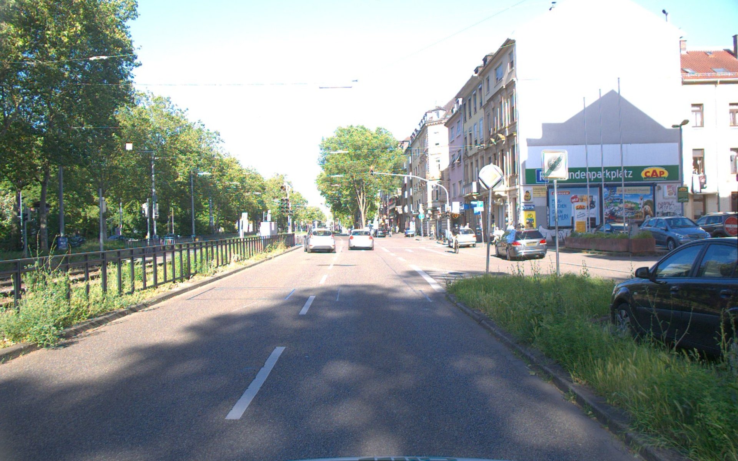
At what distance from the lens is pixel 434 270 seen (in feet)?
72.0

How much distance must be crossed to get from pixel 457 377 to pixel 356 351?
1622 millimetres

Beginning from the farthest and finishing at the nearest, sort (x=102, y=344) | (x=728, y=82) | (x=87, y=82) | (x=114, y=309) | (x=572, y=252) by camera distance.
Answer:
(x=728, y=82) > (x=87, y=82) > (x=572, y=252) > (x=114, y=309) > (x=102, y=344)

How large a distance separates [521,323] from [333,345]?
2.50m

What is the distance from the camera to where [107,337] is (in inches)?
339

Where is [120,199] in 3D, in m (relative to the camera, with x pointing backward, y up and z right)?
(-79.98, 3.35, -32.74)

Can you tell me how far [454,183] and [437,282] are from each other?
53994 mm

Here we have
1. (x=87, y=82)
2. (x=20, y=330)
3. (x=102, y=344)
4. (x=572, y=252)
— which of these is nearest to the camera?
(x=20, y=330)

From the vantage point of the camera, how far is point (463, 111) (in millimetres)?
63380

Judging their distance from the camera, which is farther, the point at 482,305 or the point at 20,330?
the point at 482,305

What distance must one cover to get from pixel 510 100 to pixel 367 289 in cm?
3386

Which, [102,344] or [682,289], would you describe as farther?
[102,344]

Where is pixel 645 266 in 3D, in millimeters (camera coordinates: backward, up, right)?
(-8046, -491, 3510)

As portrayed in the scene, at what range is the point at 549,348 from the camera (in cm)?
683

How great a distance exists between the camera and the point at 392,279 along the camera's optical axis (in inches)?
713

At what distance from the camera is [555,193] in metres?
43.7

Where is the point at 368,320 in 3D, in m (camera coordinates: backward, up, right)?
(-10.06, -1.45, -0.10)

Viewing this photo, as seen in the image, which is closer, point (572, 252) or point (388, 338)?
point (388, 338)

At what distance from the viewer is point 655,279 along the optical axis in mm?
8023

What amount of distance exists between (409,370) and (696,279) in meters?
3.51

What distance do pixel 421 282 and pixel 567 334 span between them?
436 inches

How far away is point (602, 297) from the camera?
1145 centimetres

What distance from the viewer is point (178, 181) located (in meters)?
77.2
